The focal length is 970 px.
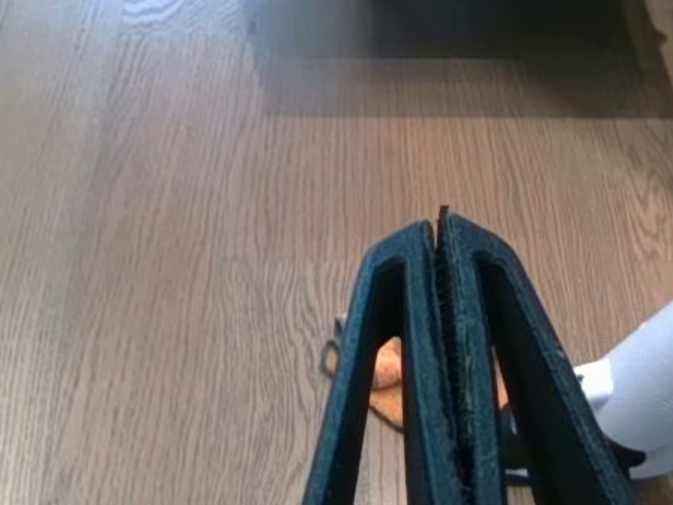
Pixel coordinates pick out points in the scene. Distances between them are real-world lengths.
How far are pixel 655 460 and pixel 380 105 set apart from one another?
472 mm

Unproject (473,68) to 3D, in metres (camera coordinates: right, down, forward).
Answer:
(0.150, -0.201, 1.058)

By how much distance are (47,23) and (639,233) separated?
66.9 cm

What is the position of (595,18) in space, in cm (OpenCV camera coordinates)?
(29.9, -27.0, 111.6)

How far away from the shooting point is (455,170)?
968 mm

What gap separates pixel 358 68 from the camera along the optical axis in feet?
3.45

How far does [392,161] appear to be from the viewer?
0.97 metres

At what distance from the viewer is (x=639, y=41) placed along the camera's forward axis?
1.10 metres

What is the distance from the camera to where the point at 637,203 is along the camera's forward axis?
948mm

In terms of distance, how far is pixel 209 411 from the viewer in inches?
31.30

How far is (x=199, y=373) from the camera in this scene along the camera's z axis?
2.680 feet

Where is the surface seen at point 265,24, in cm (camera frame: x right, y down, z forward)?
(-7.9, -25.4, 109.1)

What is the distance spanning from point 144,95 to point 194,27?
4.60 inches

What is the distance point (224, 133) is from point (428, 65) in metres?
0.24

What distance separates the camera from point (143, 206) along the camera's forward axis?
3.043ft

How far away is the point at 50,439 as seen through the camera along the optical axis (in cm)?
77.7

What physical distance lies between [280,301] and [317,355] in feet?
0.22
